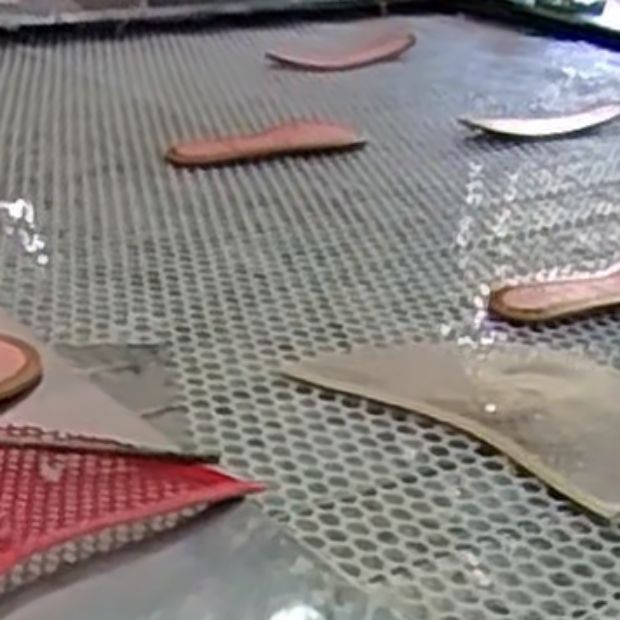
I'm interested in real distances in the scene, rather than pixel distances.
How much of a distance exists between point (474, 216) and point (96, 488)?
58.7 centimetres

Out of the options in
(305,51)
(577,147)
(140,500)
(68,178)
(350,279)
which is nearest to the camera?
(140,500)

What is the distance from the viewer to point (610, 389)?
808 mm

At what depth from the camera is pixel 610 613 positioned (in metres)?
0.590

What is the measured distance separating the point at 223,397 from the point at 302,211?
380 mm

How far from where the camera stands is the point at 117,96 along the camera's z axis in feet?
4.723

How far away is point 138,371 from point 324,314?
16.3 cm

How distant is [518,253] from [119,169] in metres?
0.363

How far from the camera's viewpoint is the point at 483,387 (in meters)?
0.790

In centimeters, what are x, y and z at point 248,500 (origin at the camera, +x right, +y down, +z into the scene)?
(-2.9, 8.9, 60.8)

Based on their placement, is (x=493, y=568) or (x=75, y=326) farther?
(x=75, y=326)

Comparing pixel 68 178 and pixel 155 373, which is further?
pixel 68 178

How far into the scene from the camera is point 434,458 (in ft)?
2.342

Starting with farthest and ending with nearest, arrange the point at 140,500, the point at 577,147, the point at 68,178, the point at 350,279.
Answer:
the point at 577,147
the point at 68,178
the point at 350,279
the point at 140,500

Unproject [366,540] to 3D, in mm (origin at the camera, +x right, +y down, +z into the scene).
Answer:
(27, 112, 632)

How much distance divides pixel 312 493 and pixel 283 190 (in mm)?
542

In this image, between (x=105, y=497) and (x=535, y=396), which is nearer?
(x=105, y=497)

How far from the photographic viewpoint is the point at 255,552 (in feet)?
1.848

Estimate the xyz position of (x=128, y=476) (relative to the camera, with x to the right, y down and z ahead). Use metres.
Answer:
(-0.086, 0.079, 0.618)

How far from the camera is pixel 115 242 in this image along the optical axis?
3.303 ft

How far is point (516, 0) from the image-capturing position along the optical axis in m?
2.022

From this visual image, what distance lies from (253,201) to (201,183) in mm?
63

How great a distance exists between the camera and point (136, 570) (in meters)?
0.564
